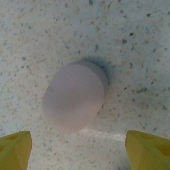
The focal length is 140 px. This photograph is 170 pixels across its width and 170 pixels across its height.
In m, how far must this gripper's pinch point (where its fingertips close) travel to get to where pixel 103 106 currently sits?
0.04

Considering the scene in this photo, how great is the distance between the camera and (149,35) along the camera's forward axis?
0.310 ft

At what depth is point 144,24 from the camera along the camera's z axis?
9.4 centimetres

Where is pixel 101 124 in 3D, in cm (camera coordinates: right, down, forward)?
(1.4, 3.6, 12.6)

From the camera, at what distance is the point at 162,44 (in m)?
0.09

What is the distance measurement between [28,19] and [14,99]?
0.09m

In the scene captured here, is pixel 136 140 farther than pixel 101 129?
No

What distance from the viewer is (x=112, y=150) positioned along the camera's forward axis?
0.13 metres

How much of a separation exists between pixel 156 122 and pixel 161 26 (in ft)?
0.23

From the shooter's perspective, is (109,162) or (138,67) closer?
(138,67)

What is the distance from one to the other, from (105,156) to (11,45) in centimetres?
14.2

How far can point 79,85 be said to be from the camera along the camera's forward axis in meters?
0.09

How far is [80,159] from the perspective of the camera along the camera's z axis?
14.7 centimetres

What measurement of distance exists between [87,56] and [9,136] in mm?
78

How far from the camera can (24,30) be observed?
122 mm

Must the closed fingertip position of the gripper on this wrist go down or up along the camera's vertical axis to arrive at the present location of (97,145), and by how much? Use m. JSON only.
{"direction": "down", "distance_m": 0.023}

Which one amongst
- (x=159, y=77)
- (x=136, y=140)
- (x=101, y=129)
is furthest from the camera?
(x=101, y=129)

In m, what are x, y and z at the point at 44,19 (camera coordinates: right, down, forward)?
(-0.034, -0.054, 0.113)

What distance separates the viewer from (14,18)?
122 millimetres

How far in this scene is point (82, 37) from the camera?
0.11 meters

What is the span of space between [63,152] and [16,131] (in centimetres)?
6.5

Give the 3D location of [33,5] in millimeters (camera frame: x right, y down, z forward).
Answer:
(-43, -66, 113)

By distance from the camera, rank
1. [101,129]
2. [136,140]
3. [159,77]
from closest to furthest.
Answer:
[136,140]
[159,77]
[101,129]

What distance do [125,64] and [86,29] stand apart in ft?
0.13

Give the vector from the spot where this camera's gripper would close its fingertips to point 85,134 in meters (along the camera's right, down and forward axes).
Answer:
(0.005, 0.013, 0.042)

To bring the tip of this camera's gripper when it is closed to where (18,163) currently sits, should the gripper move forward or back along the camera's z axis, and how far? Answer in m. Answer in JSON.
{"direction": "back", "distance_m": 0.021}
